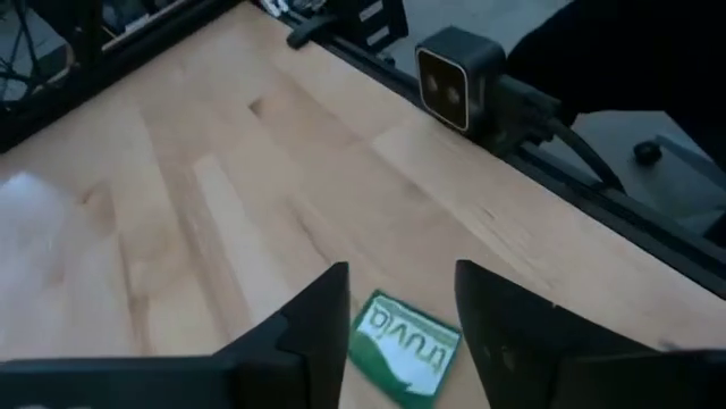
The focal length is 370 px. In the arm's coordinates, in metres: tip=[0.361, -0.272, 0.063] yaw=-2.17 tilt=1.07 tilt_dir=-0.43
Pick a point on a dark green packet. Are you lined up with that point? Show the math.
Dark green packet: pixel (399, 348)
Spot straight below the gripper: (434, 349)
Gap right in the image ≈ -0.016 m
Gap up in the image ≈ 0.002 m
Image right, in the arm's axes = (cos(yaw), sin(yaw)) = (cos(-2.17), sin(-2.17)) = (-0.564, -0.826)
Image up, in the arm's axes = (-sin(yaw), cos(yaw)) = (0.826, -0.564)
Move = gap right × image right + gap up × image up = -0.016 × (-0.564, -0.826) + 0.002 × (0.826, -0.564) = (0.011, 0.012) m
Target = tip + move = (0.361, -0.272) + (0.011, 0.012) = (0.372, -0.260) m
Distance to move = √(0.011² + 0.012²) = 0.016 m
Lined up (within 0.02 m)? 0.016 < 0.02, so yes
